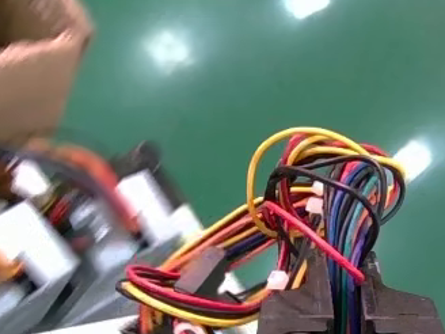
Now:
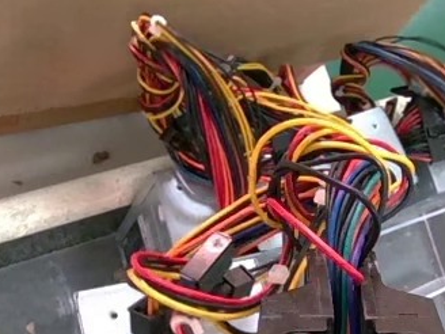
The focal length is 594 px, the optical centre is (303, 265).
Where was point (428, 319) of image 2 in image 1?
on the gripper
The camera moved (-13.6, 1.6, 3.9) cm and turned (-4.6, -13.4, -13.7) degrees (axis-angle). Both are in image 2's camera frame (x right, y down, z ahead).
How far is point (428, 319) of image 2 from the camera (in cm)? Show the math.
Same point in image 1: it moves with the camera, so can't triangulate
Depth by eye ≈ 12.6 cm
